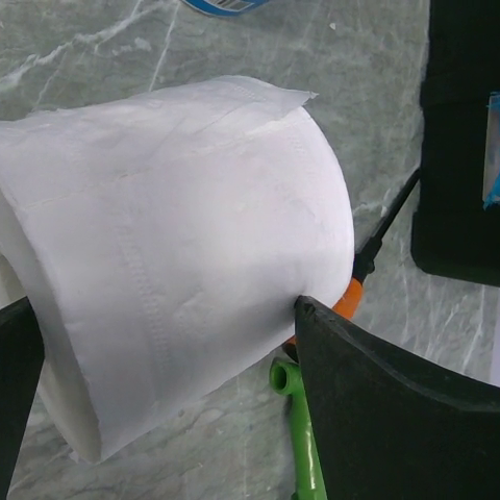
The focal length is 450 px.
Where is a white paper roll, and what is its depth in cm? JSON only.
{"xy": [154, 203], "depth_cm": 11.6}
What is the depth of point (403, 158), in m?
0.341
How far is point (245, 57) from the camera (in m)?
0.256
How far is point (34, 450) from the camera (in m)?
0.210
